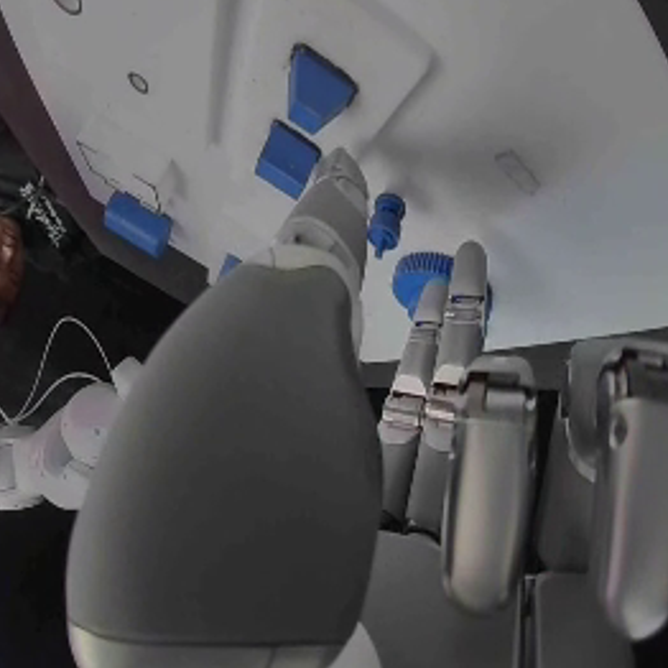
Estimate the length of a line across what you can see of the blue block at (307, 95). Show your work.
Actual size ≈ 2.0 cm
Endpoints: (290, 120), (330, 64)
Apparent size = √((330 - 290)² + (120 - 64)²) = 69 px
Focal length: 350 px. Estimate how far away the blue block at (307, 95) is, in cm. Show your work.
Distance = focal length × actual size / apparent size = 350 × 2.0 / 69 = 10.1 cm
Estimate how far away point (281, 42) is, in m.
0.10
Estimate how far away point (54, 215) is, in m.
0.79
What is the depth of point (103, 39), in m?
0.12
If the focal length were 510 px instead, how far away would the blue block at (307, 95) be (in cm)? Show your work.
Distance = focal length × actual size / apparent size = 510 × 2.0 / 69 = 14.8 cm
